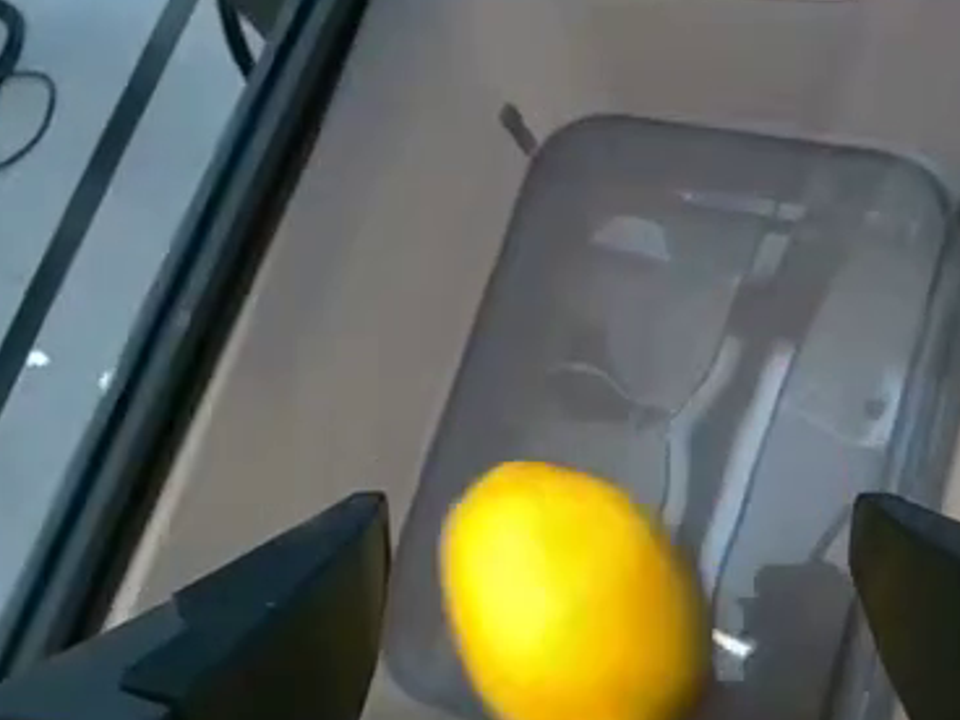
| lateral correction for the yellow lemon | left by 7 millimeters |
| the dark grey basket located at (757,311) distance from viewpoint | 214 millimeters |
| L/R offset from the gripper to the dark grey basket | right by 42 millimeters |
